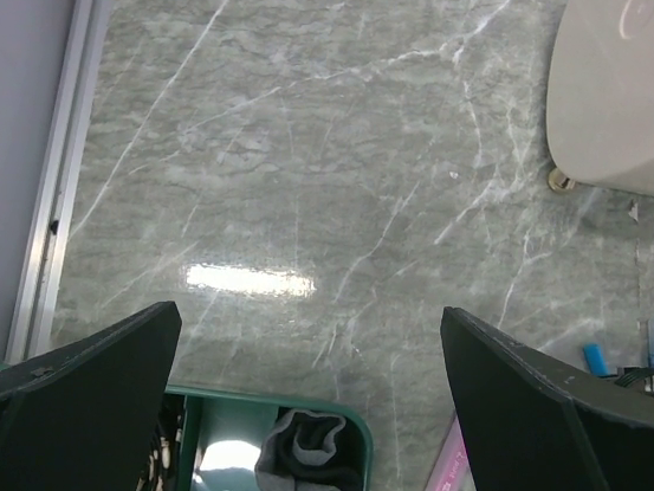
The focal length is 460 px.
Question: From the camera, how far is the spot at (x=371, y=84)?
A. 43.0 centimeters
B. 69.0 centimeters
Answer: A

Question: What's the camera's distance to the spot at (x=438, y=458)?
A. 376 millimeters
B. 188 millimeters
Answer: A

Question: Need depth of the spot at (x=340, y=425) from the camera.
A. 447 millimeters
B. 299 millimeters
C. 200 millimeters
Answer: B

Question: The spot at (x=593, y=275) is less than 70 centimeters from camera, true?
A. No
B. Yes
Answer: B

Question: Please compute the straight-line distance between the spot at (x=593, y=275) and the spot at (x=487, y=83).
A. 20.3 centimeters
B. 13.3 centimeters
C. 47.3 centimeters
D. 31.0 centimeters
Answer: A

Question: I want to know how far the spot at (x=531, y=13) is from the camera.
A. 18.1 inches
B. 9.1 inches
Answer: A

